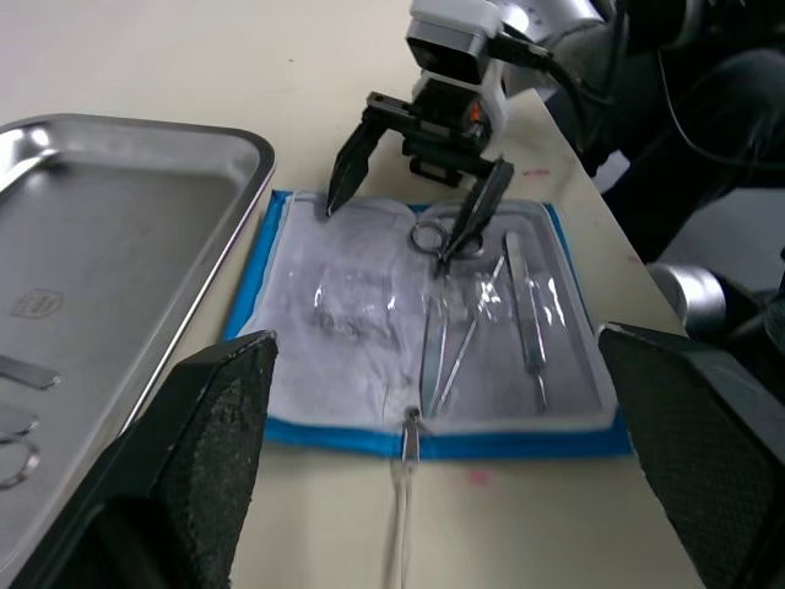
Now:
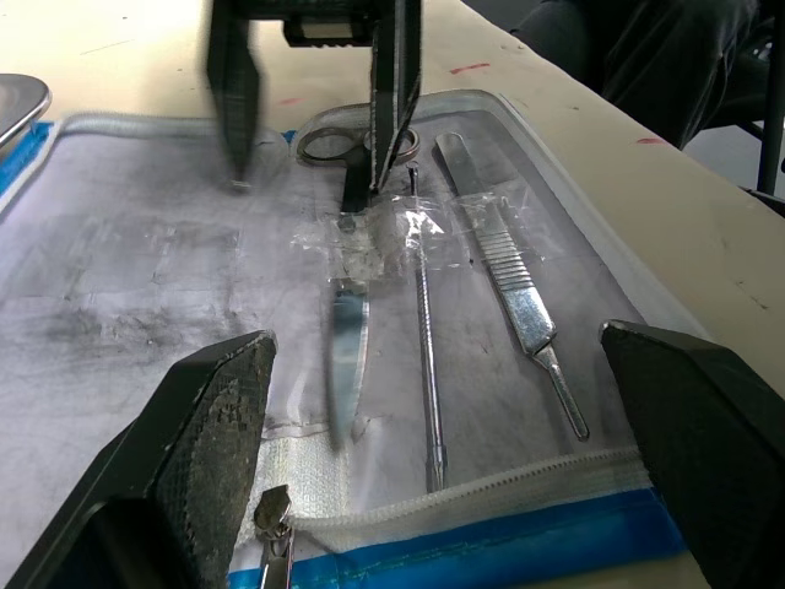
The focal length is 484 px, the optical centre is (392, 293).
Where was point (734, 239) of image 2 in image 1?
hidden
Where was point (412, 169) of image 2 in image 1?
[490, 253]
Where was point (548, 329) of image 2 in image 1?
[543, 361]
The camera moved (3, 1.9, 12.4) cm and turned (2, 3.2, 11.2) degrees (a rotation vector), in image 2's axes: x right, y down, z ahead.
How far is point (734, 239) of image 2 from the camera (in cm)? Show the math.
In image 1: hidden, so can't triangulate
Estimated depth ≈ 12.8 cm
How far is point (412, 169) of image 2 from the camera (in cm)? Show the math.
In image 1: (490, 253)
Lens distortion: small
Without the rotation = (490, 253) rotated by (-2, -3.2, -11.2) degrees = (454, 255)
Disparity in y = 255 − 169 = 86 px
Pixels from centre = 255 − 293 = -38 px
Depth = (focal length × move down − pixels from centre × move ahead) ÷ disparity = (484 × 1.9 − (-38) × 12.4) ÷ 86 = (919.6 − (-471.2)) ÷ 86 = 1390.8 ÷ 86 = 16.2 cm
